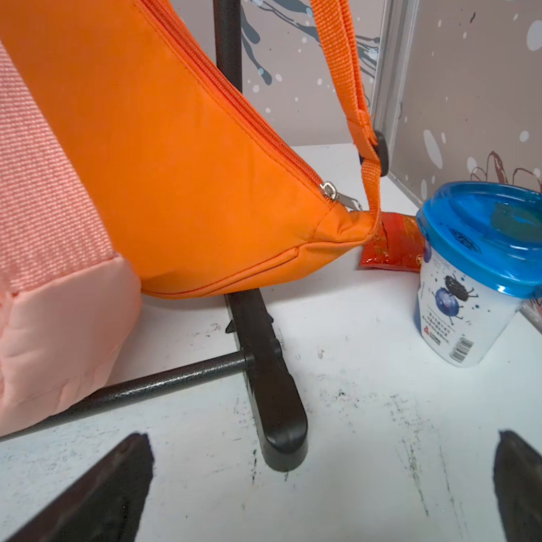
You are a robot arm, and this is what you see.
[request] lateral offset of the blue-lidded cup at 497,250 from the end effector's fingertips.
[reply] 4.1 inches to the right
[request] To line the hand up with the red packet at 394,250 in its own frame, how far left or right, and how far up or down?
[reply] 2.8 inches to the right, 2.5 inches down
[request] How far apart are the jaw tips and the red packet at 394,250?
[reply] 10.4 inches
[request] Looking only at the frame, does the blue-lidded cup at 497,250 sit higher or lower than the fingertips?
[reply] higher
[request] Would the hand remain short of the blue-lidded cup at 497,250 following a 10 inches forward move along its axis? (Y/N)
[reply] N
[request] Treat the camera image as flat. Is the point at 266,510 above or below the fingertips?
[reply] below
